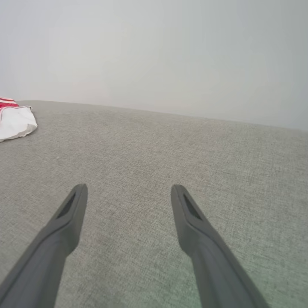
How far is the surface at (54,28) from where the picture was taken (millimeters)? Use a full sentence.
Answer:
The range from the camera to the surface at (54,28) is 530 mm.
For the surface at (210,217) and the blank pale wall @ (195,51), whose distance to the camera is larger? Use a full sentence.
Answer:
In this photo, of the surface at (210,217) and the blank pale wall @ (195,51), the more distant one is the blank pale wall @ (195,51).
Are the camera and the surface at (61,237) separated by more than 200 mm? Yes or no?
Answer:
no
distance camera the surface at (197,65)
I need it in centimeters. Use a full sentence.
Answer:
From where the picture was taken, the surface at (197,65) is about 45.3 cm away.
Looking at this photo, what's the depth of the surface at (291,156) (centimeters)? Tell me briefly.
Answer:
The depth of the surface at (291,156) is 21.3 cm.
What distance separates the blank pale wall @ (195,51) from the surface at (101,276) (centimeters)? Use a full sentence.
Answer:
In the real scene, the blank pale wall @ (195,51) and the surface at (101,276) are separated by 43.7 cm, point to point.
